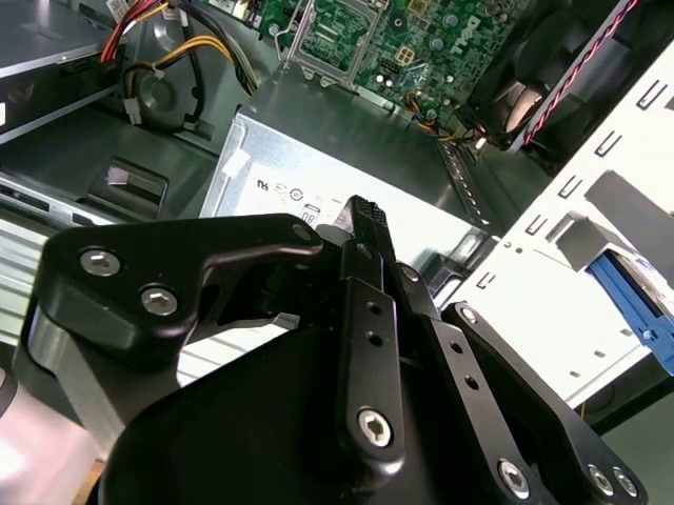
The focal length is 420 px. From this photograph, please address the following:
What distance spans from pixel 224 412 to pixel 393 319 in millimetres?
43

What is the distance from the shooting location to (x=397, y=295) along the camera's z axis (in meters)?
0.114

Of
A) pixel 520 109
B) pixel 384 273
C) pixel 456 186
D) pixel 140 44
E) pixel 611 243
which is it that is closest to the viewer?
pixel 384 273

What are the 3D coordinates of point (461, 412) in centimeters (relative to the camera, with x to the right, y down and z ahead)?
(2.3, 2.9, 7.4)

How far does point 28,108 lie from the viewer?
0.748 ft

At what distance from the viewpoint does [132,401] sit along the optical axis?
6.4cm

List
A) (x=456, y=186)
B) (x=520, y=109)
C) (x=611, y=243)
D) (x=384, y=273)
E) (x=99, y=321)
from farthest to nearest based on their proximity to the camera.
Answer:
(x=611, y=243), (x=456, y=186), (x=520, y=109), (x=384, y=273), (x=99, y=321)

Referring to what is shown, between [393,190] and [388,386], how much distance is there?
0.144m

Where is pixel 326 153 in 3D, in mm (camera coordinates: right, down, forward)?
(-4, -47, 199)

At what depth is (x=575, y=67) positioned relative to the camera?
15.9cm

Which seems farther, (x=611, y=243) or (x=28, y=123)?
(x=611, y=243)

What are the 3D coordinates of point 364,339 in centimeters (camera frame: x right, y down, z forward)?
(0.6, 1.7, 8.1)

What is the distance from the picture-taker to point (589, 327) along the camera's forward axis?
0.456m

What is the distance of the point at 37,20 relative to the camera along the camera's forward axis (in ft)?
0.831

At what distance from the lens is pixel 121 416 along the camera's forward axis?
0.200 ft

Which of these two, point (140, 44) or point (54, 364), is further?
point (140, 44)

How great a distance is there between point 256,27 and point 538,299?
1.221ft

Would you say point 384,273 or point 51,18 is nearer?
point 384,273

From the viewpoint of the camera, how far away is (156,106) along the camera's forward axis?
0.333 metres

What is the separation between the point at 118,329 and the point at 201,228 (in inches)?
1.35

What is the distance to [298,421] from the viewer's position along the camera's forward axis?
68mm

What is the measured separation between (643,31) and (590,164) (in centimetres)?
5.2

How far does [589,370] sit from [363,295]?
514 mm
